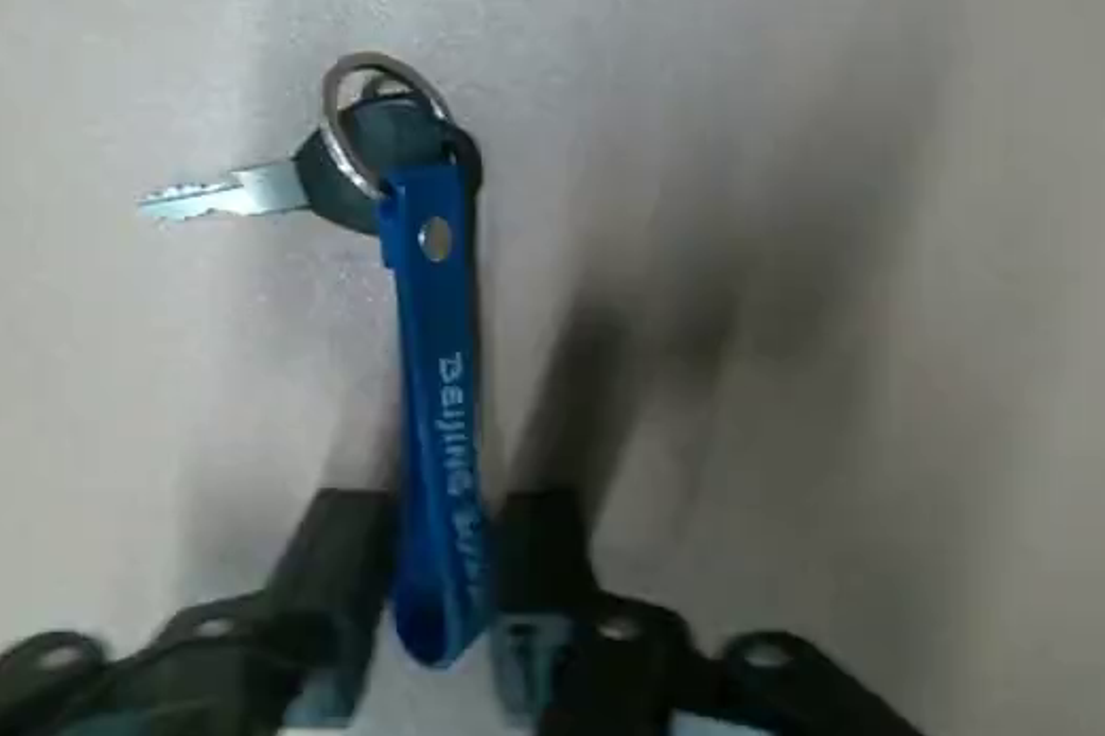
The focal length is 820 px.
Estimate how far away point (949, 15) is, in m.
0.156
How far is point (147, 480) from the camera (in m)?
0.167
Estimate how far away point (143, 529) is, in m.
0.169
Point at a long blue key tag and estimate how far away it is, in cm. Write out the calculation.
Position in the image: (440, 597)
Opposite edges: (425, 166), (444, 664)
Size in the image = sqrt((444 - 425)**2 + (664 - 166)**2) = 498 px
Real size ~ 8.9 cm
Distance from the camera = focal length * real size / size in the image = 820 * 8.9 / 498 = 14.7 cm
